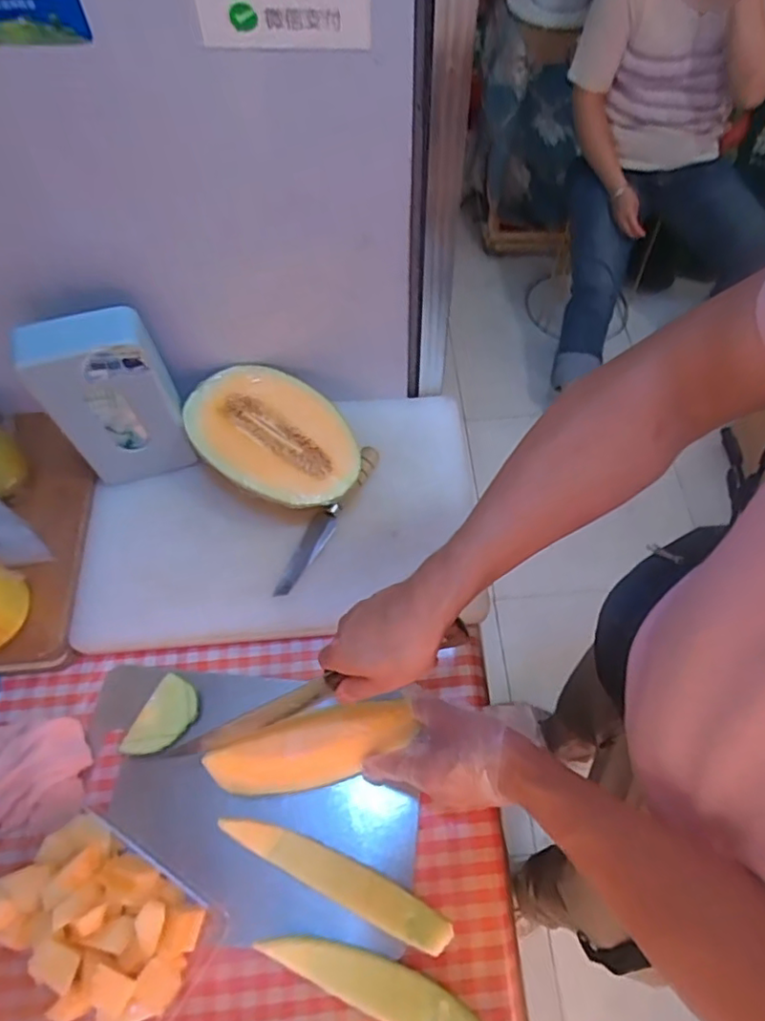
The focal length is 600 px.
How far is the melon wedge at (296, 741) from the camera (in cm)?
56.0
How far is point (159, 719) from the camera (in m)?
0.587
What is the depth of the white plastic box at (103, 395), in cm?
63.5
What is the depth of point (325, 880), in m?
0.510
